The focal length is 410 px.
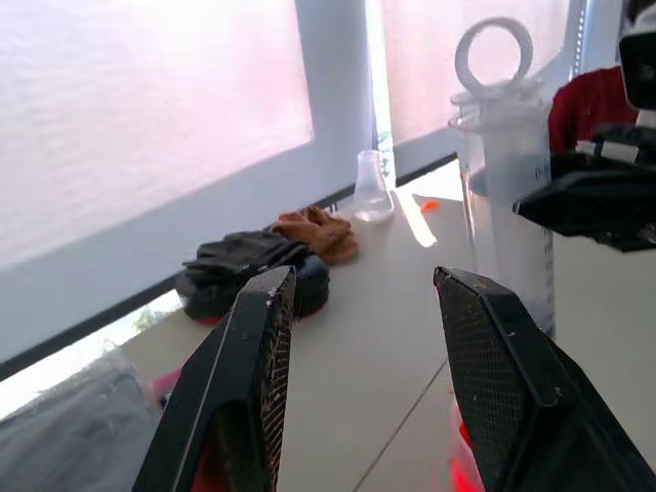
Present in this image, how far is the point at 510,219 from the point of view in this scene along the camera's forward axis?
0.19 m

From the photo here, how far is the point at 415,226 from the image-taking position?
2.563ft

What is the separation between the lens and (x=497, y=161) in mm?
180

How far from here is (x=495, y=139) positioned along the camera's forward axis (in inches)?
6.96

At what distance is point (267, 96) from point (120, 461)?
0.80 metres

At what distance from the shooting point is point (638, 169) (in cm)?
19.0

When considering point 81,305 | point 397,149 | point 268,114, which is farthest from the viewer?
point 397,149

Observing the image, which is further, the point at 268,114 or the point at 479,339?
the point at 268,114

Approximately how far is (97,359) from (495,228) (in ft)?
1.44

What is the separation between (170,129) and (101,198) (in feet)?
0.60

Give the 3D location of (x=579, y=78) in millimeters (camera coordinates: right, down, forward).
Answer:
(723, -488, 1162)

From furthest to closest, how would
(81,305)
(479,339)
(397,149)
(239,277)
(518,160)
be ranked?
1. (397,149)
2. (81,305)
3. (239,277)
4. (518,160)
5. (479,339)

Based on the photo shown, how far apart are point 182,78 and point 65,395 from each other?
23.95 inches

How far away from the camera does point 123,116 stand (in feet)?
2.34

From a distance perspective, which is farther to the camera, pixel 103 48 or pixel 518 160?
pixel 103 48

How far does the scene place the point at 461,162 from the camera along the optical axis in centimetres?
20.0

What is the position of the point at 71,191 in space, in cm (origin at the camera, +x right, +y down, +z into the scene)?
(-43.0, -9.4, 67.4)

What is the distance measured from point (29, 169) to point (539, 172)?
2.356ft

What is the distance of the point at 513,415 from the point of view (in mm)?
64

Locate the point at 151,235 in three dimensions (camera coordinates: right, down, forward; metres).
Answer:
(-0.349, -0.024, 0.798)

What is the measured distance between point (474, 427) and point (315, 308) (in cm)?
49.6

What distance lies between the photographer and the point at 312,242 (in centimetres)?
67.0

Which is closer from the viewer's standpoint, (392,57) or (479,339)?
(479,339)
